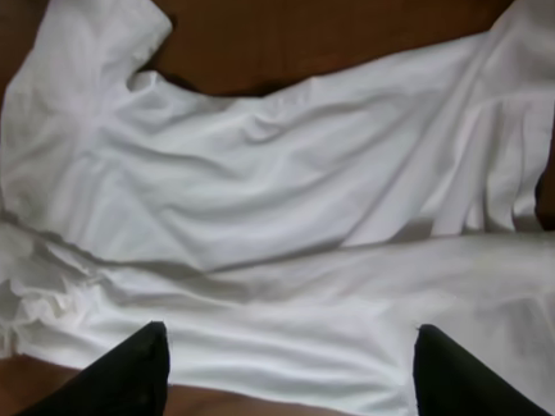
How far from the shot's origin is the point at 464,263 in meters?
0.27

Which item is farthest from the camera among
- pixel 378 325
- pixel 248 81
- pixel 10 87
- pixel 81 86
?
pixel 10 87

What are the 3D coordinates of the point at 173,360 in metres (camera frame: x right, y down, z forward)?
(-0.097, 0.144, 0.395)

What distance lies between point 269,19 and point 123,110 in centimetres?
17.6

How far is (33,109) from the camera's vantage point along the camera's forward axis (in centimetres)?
48.5

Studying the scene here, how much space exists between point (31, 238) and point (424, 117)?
457 millimetres

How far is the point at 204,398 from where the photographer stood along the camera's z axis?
0.38 meters

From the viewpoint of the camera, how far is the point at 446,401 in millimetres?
76

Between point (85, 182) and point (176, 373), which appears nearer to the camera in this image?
point (176, 373)

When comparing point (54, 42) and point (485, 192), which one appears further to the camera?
point (54, 42)

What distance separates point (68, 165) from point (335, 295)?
327 mm

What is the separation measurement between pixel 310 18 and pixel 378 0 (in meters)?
0.05

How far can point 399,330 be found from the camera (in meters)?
0.29

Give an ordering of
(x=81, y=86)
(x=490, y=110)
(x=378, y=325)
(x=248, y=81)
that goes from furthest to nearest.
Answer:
1. (x=81, y=86)
2. (x=248, y=81)
3. (x=378, y=325)
4. (x=490, y=110)

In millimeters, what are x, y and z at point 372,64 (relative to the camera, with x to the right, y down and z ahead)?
(67, -101, 290)

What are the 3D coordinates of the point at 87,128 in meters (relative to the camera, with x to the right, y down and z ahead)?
(-0.198, -0.083, 0.440)

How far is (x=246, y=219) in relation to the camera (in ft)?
1.14

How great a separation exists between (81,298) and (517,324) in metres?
0.41

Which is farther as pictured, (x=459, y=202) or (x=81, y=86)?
(x=81, y=86)

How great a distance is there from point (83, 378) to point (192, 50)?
346mm

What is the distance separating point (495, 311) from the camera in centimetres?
25.8

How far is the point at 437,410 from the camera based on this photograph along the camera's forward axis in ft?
0.27

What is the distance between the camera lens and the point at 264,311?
1.127 ft
